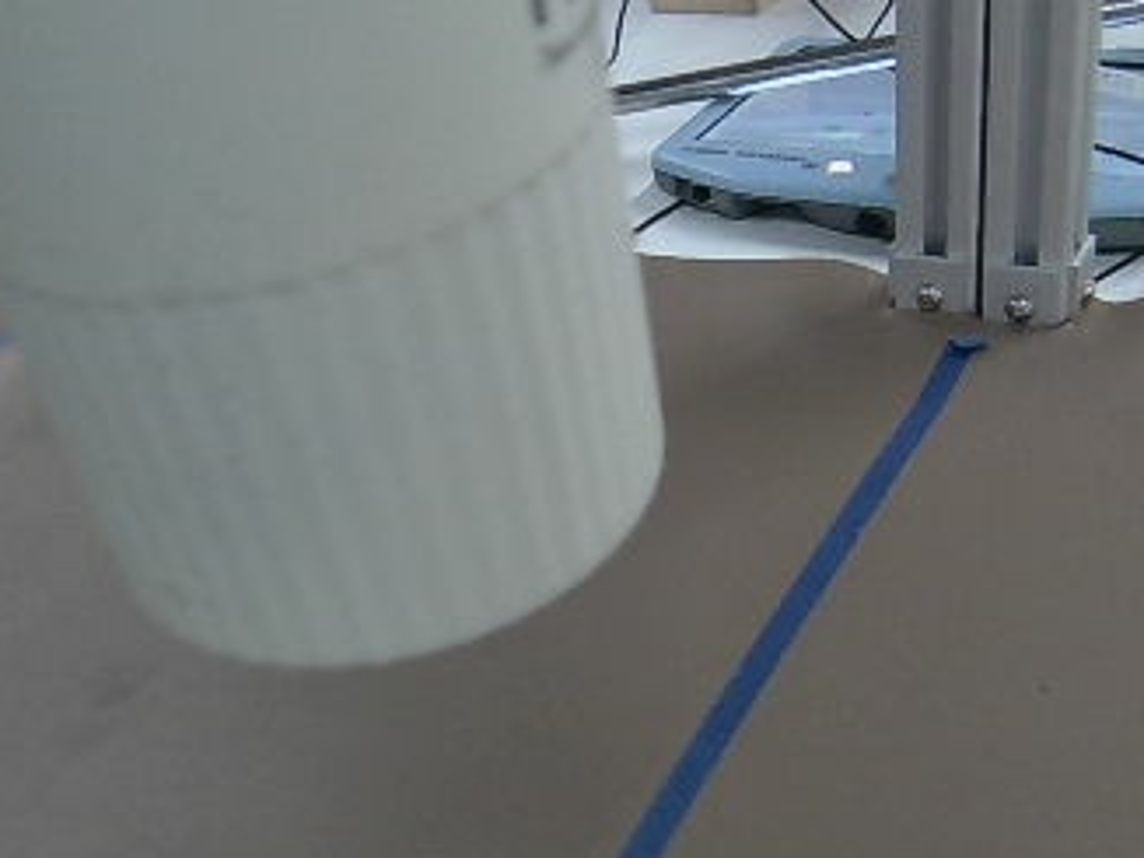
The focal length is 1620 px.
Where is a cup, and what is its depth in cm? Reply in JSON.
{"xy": [236, 26], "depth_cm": 16.2}
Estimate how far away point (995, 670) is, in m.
0.442
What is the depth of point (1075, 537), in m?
0.486
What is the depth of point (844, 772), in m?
0.418
